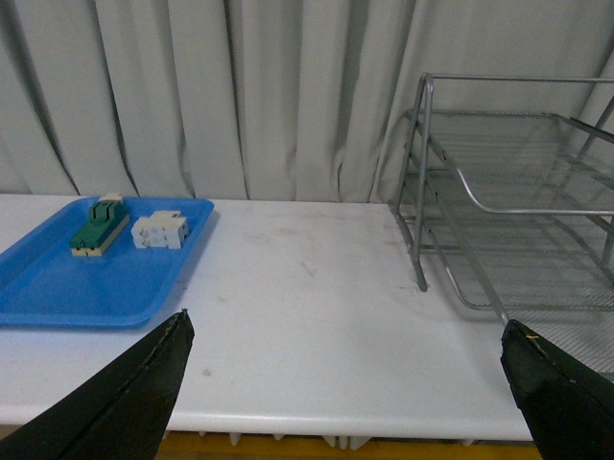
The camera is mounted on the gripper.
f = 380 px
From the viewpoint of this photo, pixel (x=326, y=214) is 29.1 in away.
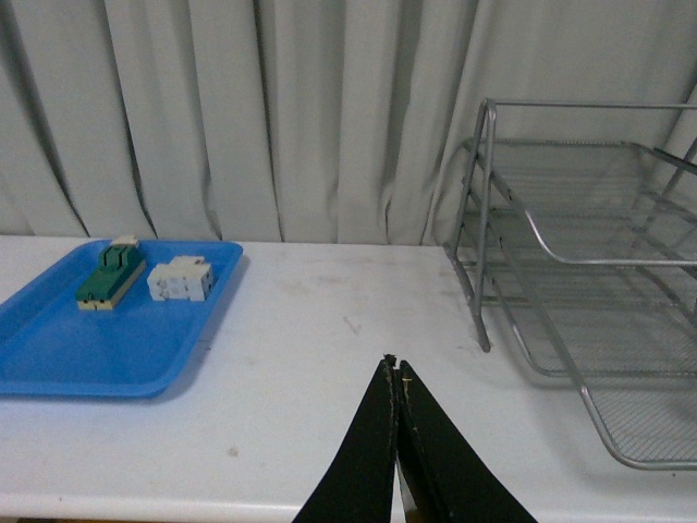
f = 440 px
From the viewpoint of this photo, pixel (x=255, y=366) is 19.6 in away.
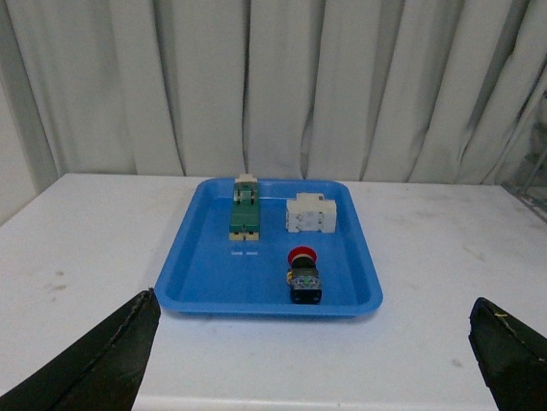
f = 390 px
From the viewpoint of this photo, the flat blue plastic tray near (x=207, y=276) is 20.2 in away.
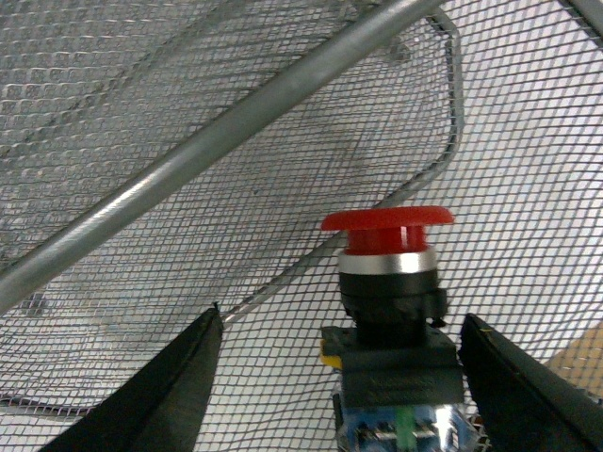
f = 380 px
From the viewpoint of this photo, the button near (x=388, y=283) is 3.6 in away.
